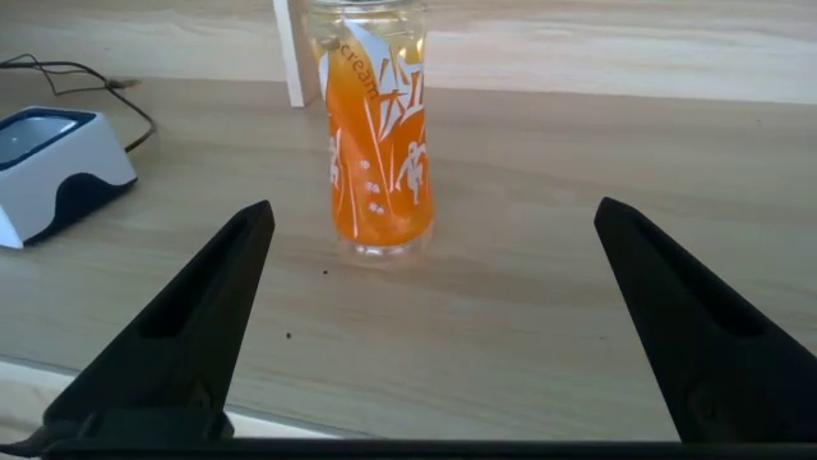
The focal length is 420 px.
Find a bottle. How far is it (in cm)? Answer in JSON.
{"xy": [367, 32], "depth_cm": 19.6}
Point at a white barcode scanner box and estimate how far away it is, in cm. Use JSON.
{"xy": [67, 170], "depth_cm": 33.0}
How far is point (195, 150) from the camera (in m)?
0.456
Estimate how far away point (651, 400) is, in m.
0.204
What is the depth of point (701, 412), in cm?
7.6
